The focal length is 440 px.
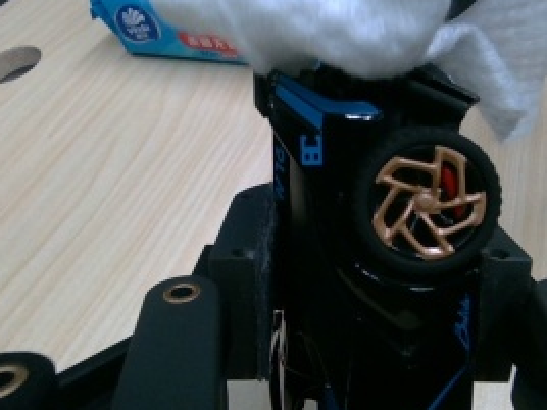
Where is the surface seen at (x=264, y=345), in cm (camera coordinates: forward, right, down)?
(7.8, -0.1, 2.4)

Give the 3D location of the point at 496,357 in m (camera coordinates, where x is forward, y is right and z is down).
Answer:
(0.074, 0.039, 0.027)

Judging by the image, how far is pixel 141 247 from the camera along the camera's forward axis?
0.234 m

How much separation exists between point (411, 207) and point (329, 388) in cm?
3.7

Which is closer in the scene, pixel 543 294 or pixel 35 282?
pixel 543 294

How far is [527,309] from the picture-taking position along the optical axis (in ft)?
0.225

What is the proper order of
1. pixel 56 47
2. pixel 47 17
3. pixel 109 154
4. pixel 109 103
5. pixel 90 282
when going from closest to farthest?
1. pixel 90 282
2. pixel 109 154
3. pixel 109 103
4. pixel 56 47
5. pixel 47 17

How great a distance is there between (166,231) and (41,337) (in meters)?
0.073

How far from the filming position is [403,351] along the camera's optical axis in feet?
0.245

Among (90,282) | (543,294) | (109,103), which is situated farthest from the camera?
(109,103)

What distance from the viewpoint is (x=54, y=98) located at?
1.069ft

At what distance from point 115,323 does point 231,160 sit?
10.6cm

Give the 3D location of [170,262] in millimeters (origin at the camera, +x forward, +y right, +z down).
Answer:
(226, -50, 28)

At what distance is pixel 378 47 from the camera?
77 mm

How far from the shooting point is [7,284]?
9.25 inches

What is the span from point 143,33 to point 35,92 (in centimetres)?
9.4

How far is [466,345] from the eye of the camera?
7.3cm

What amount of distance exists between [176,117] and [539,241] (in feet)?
0.725

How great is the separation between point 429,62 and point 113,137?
0.251m

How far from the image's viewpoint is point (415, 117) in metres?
0.075

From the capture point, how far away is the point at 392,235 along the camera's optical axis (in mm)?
69

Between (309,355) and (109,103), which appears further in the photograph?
(109,103)

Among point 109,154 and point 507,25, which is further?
point 109,154
